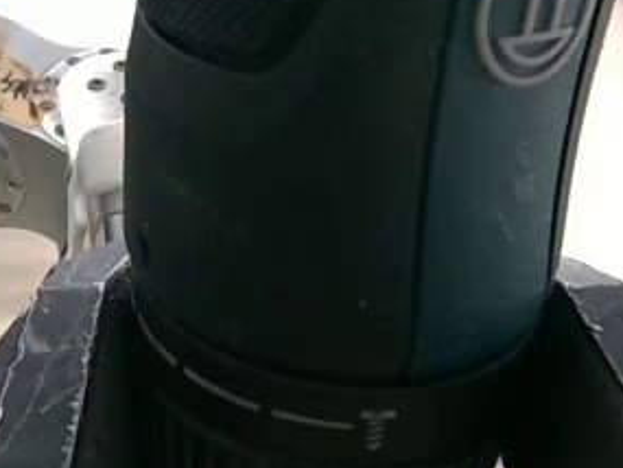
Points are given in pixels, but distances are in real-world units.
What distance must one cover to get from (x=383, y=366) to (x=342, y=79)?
2.3 centimetres

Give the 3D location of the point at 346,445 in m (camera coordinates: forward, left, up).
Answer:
(0.071, -0.003, -0.017)

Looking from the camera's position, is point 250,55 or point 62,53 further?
point 62,53

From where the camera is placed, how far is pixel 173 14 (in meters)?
0.061

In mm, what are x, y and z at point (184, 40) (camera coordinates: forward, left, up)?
(61, 9, 14)

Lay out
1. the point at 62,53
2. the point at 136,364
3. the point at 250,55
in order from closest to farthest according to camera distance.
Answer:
the point at 250,55 → the point at 136,364 → the point at 62,53

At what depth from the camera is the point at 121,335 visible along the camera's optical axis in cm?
7.9

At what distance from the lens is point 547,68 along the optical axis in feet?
0.199

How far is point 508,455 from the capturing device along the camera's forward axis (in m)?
0.087

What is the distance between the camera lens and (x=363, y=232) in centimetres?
6.2

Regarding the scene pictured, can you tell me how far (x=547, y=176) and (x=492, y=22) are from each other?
0.014 m

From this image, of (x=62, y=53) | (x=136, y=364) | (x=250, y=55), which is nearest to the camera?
(x=250, y=55)

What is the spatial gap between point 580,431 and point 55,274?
0.158 feet

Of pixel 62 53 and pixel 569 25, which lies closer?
pixel 569 25

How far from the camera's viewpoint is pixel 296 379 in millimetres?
68

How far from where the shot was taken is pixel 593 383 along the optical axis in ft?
0.232

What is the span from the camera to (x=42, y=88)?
0.250 metres

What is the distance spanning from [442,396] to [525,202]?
1.7 centimetres

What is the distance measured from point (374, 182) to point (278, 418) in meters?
0.022

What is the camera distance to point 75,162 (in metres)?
0.192

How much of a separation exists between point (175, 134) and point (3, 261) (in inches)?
10.06

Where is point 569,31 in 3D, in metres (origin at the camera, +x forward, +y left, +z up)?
(0.060, -0.018, 0.014)

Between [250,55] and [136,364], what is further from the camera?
[136,364]
